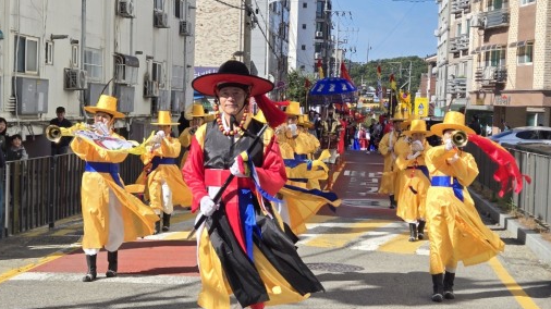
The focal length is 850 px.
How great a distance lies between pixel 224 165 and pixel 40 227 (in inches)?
322

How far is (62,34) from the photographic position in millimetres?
21979

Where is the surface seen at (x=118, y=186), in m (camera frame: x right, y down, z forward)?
(-1.69, 0.34, 9.14)

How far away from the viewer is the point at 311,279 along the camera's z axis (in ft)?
18.4

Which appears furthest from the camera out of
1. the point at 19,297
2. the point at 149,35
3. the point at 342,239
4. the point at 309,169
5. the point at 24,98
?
the point at 149,35

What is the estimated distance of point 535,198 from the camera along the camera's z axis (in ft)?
45.2

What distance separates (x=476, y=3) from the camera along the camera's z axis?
184 feet

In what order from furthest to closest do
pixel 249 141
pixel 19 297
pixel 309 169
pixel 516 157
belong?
1. pixel 516 157
2. pixel 309 169
3. pixel 19 297
4. pixel 249 141

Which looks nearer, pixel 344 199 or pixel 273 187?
pixel 273 187

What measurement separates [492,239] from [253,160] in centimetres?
372

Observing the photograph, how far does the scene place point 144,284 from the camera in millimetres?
8729

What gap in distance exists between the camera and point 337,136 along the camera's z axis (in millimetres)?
32059

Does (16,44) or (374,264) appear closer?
(374,264)

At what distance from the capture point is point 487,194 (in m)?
19.7

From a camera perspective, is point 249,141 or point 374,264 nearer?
point 249,141

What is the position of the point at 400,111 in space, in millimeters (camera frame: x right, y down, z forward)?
(2559, -883, 17378)

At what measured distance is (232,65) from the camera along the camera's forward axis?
18.9 feet

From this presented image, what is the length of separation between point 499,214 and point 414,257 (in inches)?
195

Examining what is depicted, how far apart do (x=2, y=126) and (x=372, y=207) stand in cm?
785

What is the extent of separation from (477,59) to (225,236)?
51.8m

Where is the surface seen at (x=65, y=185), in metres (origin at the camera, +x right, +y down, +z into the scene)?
(-3.42, 0.51, 13.92)

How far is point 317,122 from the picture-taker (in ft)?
119

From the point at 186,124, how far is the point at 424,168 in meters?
9.20
